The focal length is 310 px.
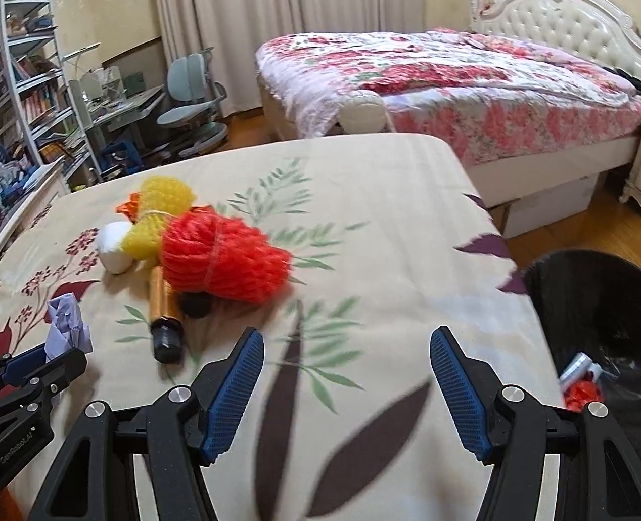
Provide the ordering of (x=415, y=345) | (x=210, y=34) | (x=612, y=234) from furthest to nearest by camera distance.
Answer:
1. (x=210, y=34)
2. (x=612, y=234)
3. (x=415, y=345)

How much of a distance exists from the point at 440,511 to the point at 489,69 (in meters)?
0.994

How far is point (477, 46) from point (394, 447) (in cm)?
212.4

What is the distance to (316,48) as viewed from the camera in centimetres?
137.6

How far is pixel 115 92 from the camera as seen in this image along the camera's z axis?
1.913 meters

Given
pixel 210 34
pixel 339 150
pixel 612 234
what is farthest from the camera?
pixel 210 34

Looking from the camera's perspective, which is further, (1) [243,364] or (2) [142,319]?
(2) [142,319]

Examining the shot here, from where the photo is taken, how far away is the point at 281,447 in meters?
0.131

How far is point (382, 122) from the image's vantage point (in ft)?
1.780

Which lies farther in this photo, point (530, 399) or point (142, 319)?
point (142, 319)

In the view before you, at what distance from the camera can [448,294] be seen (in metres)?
0.184

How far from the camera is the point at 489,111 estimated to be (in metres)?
0.622

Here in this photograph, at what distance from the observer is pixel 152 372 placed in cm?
16.8

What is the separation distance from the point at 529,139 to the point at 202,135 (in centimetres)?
229.8

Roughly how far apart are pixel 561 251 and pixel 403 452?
0.914ft

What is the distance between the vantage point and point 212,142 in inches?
85.22

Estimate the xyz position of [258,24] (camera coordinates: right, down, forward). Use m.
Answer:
(-0.593, -2.027, 2.096)

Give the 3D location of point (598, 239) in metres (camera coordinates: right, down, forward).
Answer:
(1.227, -0.090, 0.974)

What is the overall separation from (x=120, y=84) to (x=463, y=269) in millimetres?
3027

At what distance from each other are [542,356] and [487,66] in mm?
952

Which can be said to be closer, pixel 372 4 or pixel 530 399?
pixel 530 399

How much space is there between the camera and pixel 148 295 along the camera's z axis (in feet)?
0.718

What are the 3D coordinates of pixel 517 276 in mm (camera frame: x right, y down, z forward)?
(138, 12, 188)
